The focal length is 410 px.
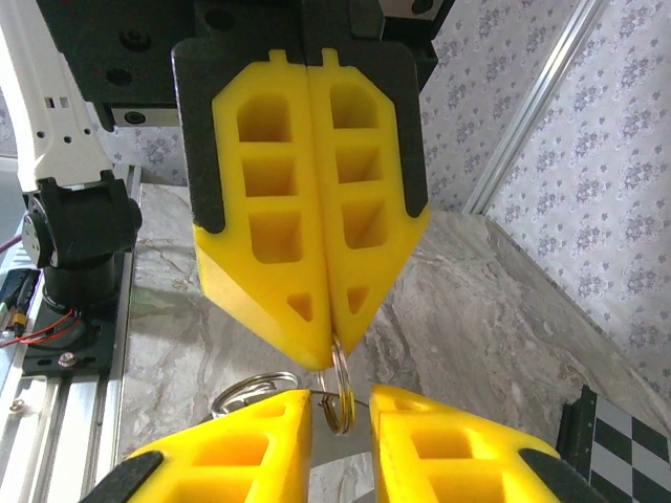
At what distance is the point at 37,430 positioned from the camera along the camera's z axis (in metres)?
0.33

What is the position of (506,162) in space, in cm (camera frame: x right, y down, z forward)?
(37.6, -19.7, 90.2)

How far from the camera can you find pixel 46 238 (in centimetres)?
34.4

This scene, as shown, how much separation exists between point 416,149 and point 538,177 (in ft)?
2.83

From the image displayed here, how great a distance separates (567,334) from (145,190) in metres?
0.71

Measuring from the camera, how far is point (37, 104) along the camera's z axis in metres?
0.33

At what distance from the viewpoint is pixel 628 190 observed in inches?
26.82

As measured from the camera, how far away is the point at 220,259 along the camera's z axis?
78 millimetres

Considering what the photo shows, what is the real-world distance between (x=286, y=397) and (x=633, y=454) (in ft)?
1.69

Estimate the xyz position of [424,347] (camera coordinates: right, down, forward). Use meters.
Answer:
(0.114, 0.124, 0.534)

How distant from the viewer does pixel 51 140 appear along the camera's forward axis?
0.33 meters

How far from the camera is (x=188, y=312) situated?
0.47m

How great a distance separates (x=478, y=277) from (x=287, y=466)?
2.289ft

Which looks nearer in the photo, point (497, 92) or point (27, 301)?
point (27, 301)

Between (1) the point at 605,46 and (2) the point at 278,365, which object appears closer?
(2) the point at 278,365

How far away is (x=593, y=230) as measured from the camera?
73.1cm

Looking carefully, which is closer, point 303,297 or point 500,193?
point 303,297
